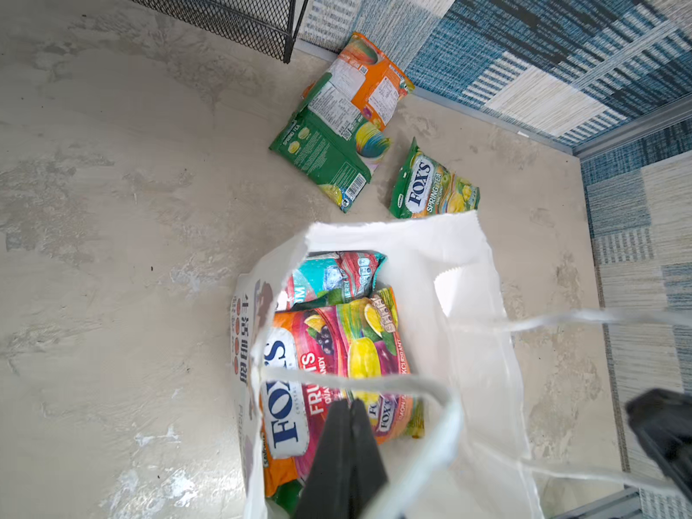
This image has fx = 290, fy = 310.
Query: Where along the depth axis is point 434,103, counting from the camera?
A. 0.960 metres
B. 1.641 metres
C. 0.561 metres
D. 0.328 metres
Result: C
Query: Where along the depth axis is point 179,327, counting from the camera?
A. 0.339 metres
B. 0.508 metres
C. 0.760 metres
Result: A
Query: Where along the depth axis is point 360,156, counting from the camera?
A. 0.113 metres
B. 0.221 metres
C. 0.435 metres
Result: C
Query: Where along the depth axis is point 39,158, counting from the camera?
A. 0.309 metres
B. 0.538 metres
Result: A
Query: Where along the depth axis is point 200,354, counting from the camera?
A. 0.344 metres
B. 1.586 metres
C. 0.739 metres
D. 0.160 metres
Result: A
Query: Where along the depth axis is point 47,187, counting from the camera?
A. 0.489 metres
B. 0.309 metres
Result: B
